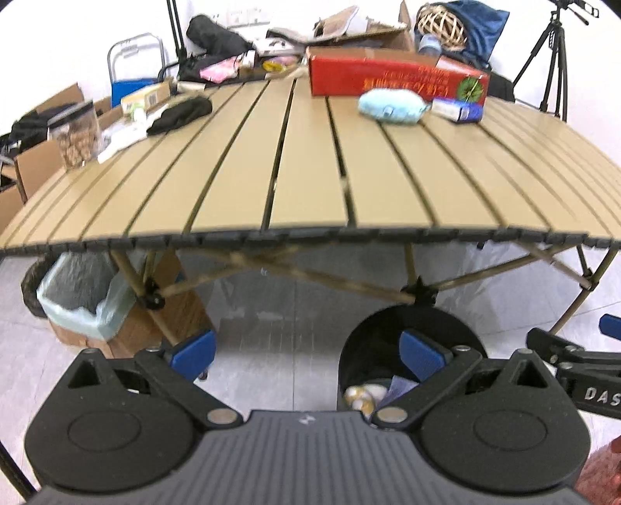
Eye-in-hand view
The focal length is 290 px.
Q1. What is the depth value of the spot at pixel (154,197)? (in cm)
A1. Roughly 23.6 cm.

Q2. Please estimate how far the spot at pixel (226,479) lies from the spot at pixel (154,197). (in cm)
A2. Roughly 25.4 cm.

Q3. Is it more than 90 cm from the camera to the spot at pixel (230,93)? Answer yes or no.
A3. No.

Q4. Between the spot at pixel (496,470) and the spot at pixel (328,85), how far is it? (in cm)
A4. Roughly 50.2 cm.

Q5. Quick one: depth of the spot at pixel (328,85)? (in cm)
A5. Roughly 41.5 cm.

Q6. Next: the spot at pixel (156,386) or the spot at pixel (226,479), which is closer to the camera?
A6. The spot at pixel (226,479).

